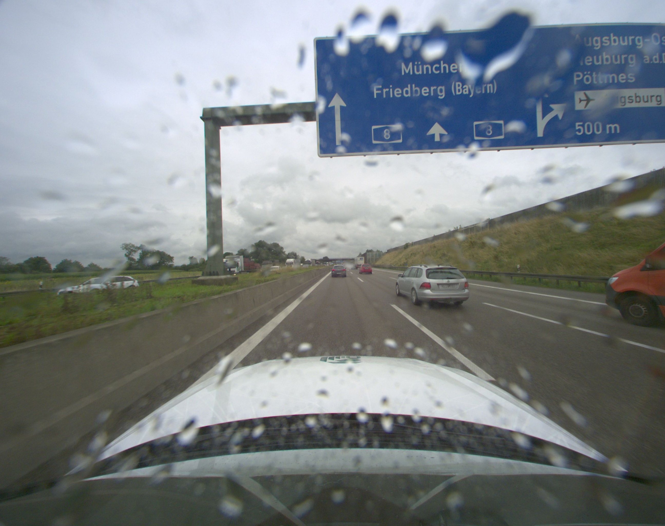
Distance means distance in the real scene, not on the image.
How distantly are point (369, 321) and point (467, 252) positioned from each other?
1427 inches

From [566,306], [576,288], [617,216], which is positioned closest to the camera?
[566,306]

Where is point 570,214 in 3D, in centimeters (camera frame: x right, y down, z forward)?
(2418, -477, 2579)

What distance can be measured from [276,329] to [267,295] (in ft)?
9.15

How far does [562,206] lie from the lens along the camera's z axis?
92.0 ft

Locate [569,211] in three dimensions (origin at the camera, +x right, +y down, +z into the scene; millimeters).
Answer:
(25238, -5314, 27019)

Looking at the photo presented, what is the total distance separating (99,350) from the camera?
101 inches

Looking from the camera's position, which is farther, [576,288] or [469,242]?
[469,242]

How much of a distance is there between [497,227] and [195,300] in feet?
149

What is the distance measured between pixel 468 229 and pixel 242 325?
5132cm

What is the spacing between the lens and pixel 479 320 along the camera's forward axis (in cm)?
653

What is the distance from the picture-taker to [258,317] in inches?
275

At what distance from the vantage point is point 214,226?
357 inches

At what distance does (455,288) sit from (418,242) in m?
76.6

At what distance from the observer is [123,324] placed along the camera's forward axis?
287cm

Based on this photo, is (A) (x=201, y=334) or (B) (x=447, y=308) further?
(B) (x=447, y=308)

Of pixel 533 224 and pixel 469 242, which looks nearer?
pixel 533 224

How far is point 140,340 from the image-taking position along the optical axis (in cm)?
309

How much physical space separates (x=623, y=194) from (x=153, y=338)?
34.3 metres

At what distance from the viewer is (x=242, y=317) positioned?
6035 millimetres

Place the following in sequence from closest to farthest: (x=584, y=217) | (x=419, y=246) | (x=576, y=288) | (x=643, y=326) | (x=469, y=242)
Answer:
(x=643, y=326) < (x=576, y=288) < (x=584, y=217) < (x=469, y=242) < (x=419, y=246)

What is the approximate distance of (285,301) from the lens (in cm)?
1031

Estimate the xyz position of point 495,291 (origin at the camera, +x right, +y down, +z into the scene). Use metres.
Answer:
(8.14, 1.52, 12.84)
